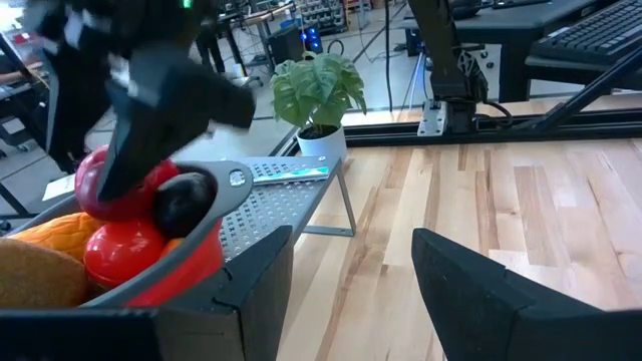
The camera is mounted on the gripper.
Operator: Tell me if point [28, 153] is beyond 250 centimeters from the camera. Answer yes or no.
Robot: Yes.
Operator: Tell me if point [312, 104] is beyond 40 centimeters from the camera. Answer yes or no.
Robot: Yes.
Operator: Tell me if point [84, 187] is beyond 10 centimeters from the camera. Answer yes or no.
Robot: Yes.
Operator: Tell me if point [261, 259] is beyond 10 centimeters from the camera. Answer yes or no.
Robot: No.
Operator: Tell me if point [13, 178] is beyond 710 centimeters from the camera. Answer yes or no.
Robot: No.
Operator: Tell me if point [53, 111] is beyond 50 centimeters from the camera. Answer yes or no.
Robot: No.
